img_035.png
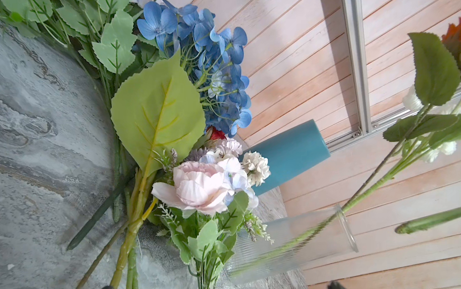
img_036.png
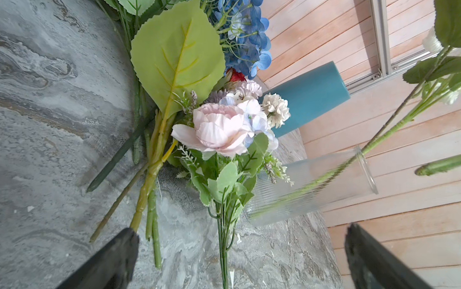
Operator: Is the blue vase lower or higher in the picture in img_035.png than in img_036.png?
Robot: Lower.
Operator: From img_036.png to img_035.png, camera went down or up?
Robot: Up.
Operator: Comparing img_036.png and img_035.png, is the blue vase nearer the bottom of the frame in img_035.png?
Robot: Yes.
